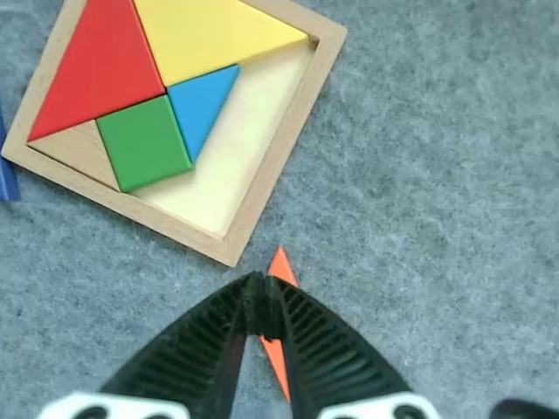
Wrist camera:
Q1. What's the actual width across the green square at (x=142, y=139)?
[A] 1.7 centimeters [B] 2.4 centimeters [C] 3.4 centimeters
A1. C

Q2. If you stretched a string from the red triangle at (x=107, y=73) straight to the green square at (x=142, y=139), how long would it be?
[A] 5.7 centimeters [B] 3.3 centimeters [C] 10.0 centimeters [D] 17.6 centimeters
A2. B

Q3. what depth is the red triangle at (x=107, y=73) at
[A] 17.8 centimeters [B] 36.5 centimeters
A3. A

